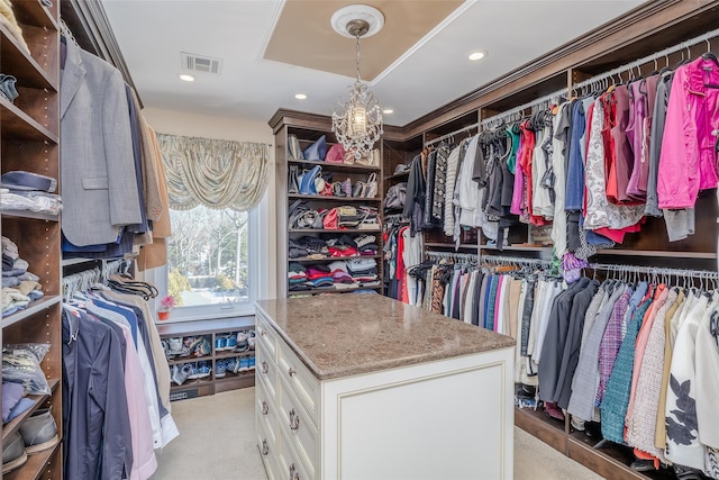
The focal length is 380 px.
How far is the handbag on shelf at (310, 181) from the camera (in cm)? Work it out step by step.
Edge pixels: (315, 165), (315, 194)
Actual size ≈ 28.0 cm
Apparent size = 194 − 165 = 29 px
Distance = focal length × actual size / apparent size = 380 × 28.0 / 29 = 366.9 cm
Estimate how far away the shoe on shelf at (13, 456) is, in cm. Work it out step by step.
Edge pixels: (18, 431), (4, 474)
Actual size ≈ 13.6 cm
Apparent size = √((18 − 4)² + (474 − 431)²) = 45 px
Distance = focal length × actual size / apparent size = 380 × 13.6 / 45 = 114.8 cm
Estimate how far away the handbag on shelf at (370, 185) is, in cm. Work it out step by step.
Edge pixels: (371, 172), (370, 198)
Actual size ≈ 26.8 cm
Apparent size = √((371 − 370)² + (198 − 172)²) = 26 px
Distance = focal length × actual size / apparent size = 380 × 26.8 / 26 = 391.7 cm
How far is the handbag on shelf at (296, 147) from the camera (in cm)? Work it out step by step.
Edge pixels: (290, 134), (297, 159)
Actual size ≈ 25.4 cm
Apparent size = √((297 − 290)² + (159 − 134)²) = 26 px
Distance = focal length × actual size / apparent size = 380 × 25.4 / 26 = 371.2 cm
